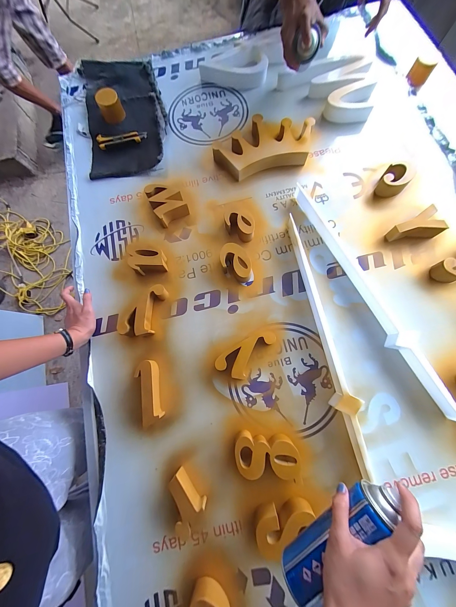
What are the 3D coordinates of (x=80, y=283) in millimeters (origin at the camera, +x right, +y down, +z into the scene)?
(-378, -52, 576)

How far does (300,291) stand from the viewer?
542 mm

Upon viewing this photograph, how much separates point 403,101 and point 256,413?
0.950 m

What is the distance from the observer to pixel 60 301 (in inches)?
58.16

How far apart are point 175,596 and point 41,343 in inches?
21.09

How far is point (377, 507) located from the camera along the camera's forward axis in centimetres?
26.7

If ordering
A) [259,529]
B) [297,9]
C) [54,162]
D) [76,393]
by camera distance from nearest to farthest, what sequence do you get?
[259,529], [297,9], [76,393], [54,162]

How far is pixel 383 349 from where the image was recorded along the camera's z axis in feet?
1.640

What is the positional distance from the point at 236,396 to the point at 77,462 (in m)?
0.400

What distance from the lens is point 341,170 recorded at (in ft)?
2.024

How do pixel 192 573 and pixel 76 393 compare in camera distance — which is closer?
pixel 192 573

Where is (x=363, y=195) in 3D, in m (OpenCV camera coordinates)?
(0.363, -0.289, 0.602)

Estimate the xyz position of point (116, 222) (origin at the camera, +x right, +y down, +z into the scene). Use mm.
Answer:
(-311, -224, 623)

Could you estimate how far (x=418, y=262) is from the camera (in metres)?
0.547

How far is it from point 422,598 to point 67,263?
199.8cm

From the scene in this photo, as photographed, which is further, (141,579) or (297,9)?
(297,9)

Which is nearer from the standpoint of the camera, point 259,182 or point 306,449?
point 306,449

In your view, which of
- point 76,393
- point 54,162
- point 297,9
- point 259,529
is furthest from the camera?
point 54,162

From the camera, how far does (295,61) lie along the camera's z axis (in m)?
0.559

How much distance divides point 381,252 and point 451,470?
18.75 inches

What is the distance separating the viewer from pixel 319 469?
44.9 cm

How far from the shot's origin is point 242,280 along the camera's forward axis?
549 mm

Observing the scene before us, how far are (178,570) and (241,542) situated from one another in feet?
0.425
